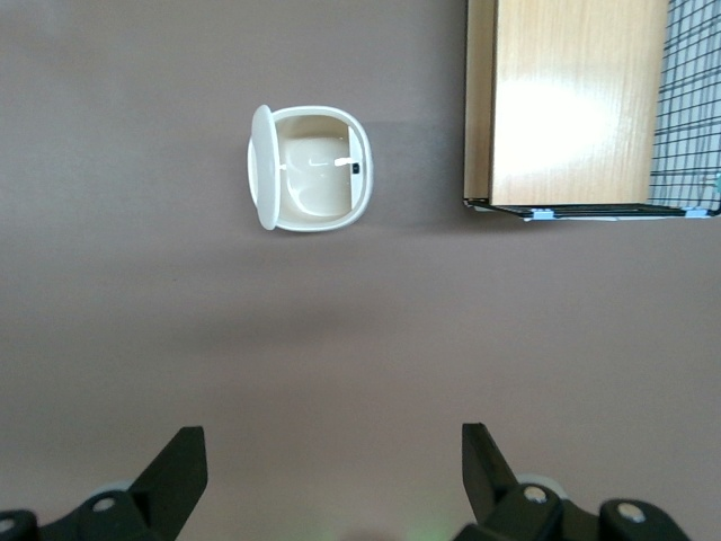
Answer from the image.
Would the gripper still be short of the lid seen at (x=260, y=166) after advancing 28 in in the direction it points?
No

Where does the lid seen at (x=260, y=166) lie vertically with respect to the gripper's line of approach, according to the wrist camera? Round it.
5 in up

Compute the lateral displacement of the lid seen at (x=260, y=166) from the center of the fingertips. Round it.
4 in left

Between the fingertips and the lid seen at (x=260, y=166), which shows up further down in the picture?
The fingertips

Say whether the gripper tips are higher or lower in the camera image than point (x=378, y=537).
Higher

